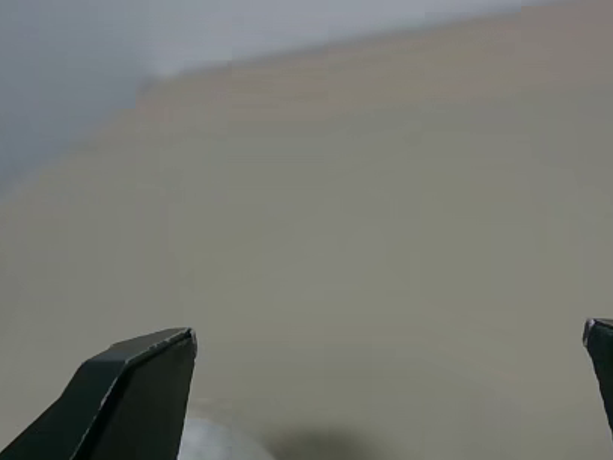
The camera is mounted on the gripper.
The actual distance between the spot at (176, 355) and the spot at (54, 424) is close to 1.1 in.
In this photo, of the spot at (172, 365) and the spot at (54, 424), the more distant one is the spot at (172, 365).
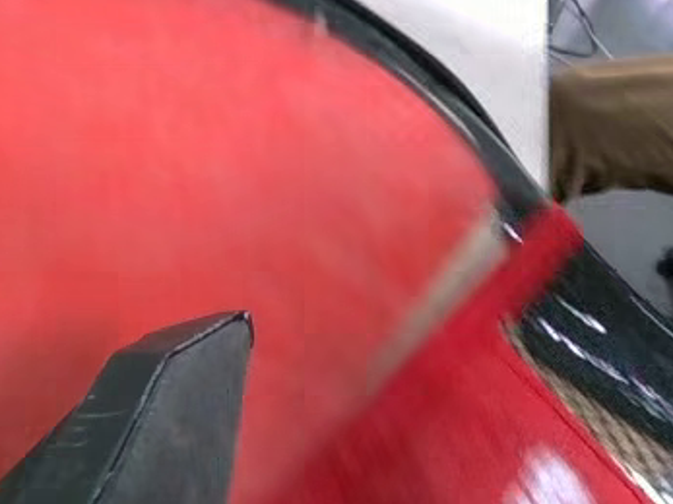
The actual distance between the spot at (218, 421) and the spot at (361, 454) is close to 2.4 in.
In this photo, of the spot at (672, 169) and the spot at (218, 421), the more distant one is the spot at (672, 169).
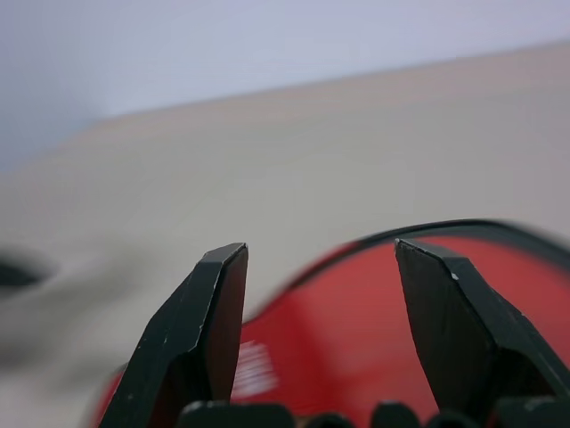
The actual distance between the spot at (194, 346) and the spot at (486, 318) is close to 2.1 in.
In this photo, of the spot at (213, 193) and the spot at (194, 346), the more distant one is the spot at (213, 193).
